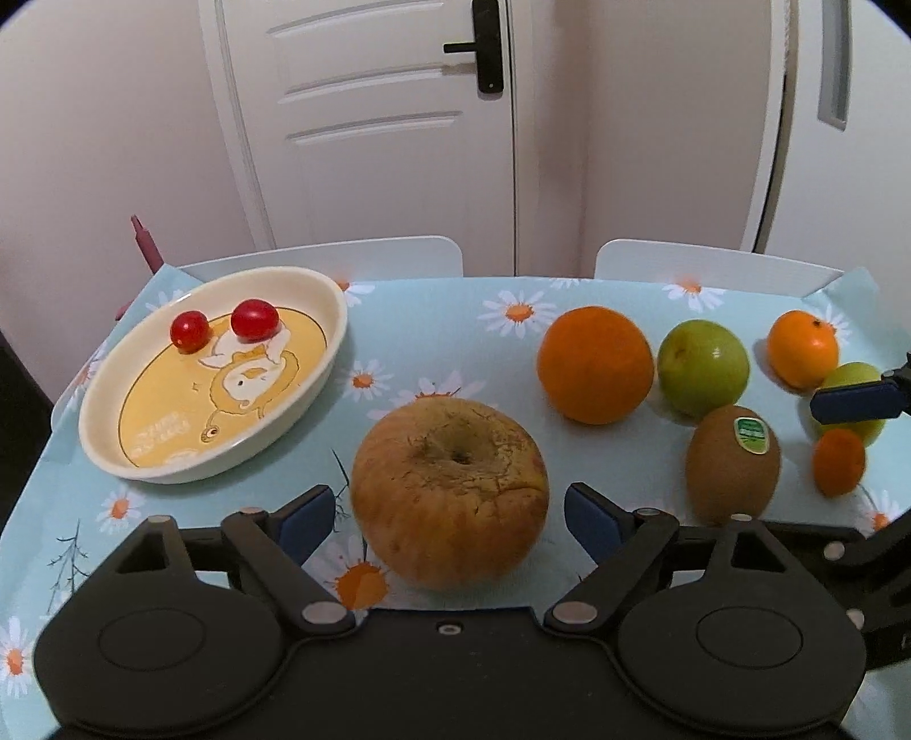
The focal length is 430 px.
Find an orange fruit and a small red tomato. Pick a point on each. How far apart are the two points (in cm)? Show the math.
Orange fruit: pixel (596, 366), depth ≈ 18.9 cm
Small red tomato: pixel (254, 319), depth ≈ 27.0 cm
Difference across the image ≈ 20.7 cm
Depth difference = 27.0 - 18.9 = 8.1 cm
Straight-line distance = √(difference across the image² + depth difference²) = √(20.7² + 8.1²) = 22.2 cm
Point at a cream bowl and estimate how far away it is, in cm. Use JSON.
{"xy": [210, 378], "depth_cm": 25.8}
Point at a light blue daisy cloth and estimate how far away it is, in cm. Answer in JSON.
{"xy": [460, 337], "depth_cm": 27.5}
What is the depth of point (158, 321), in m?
0.28
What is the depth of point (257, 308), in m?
0.27
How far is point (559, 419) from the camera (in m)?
0.22
